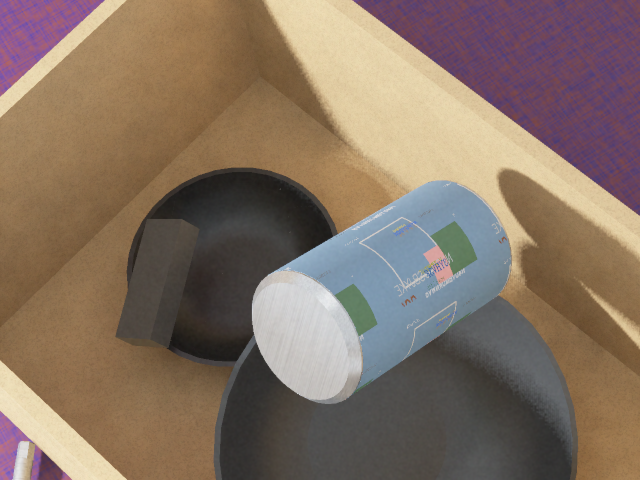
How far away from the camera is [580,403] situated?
97.0cm

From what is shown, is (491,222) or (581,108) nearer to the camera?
(491,222)

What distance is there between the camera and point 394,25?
1086 millimetres

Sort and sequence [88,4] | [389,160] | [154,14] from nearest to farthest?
[154,14] → [389,160] → [88,4]

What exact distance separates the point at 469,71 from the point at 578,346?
0.618 ft

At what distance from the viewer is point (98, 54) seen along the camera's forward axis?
92.4 cm

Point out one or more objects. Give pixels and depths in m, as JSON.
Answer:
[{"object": "block", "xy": [157, 283], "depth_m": 0.970}]

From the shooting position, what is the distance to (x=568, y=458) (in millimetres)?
916

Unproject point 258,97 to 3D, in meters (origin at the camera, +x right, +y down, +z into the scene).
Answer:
(-0.037, -0.086, 1.072)

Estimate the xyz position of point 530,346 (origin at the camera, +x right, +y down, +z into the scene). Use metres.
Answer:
(0.109, 0.055, 0.923)

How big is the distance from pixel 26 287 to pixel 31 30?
18.4cm

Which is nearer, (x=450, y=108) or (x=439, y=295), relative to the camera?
(x=439, y=295)

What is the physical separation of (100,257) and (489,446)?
25.6cm

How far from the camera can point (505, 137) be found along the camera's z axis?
0.856 meters

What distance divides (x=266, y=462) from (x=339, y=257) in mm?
175

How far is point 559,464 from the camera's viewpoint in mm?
924

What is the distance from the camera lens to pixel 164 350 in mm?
1010

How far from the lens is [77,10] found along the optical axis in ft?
3.661
